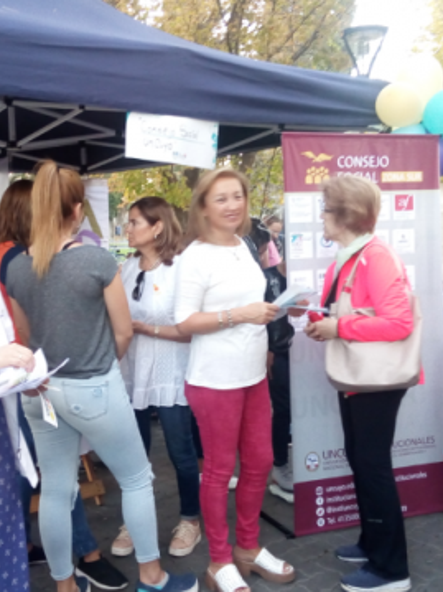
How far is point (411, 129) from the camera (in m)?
3.659
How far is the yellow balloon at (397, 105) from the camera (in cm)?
355.5
